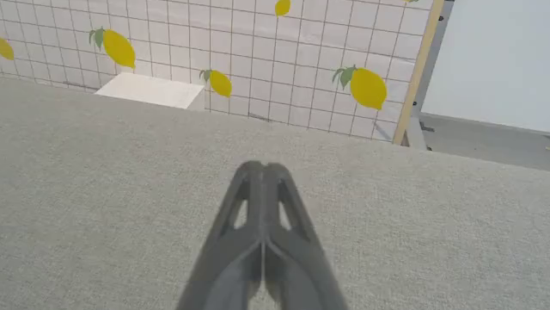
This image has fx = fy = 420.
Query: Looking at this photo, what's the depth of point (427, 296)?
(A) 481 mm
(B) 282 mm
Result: (B)
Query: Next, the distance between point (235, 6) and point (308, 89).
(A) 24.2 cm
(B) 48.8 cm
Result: (A)
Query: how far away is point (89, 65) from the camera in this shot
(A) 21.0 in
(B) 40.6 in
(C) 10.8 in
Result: (B)
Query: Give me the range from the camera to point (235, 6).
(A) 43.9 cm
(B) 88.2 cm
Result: (B)
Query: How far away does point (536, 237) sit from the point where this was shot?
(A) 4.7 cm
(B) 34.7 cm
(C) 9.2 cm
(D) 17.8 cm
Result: (B)
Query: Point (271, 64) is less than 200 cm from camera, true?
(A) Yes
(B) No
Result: (A)
